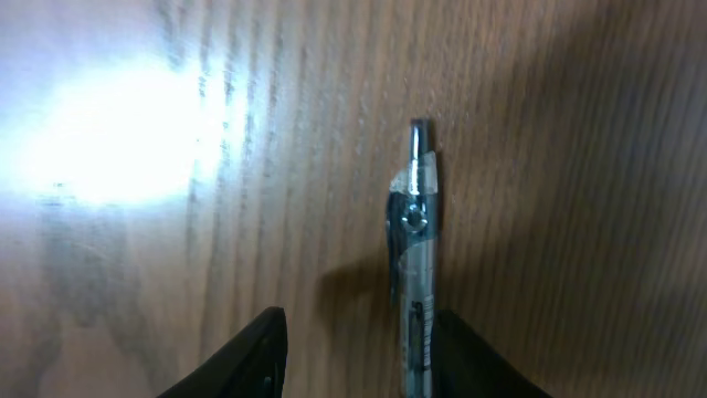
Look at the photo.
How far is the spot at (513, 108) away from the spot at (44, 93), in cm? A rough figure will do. It comes to 14 centimetres.
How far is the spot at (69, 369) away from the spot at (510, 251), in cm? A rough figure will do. It comes to 16 centimetres.
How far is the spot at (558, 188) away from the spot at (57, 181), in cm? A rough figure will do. It comes to 15 centimetres.
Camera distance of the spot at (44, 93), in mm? Around 104 millimetres.
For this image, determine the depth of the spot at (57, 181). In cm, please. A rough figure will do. 11 centimetres from the camera.
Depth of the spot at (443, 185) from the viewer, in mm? Maybe 110 millimetres.
